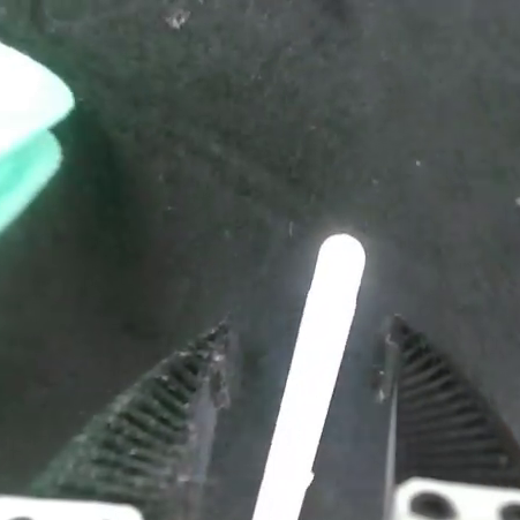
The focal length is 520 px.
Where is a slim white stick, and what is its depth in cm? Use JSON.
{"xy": [316, 369], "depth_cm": 14.1}
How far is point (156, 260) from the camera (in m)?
0.131
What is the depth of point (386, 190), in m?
0.126
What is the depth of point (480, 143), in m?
0.123
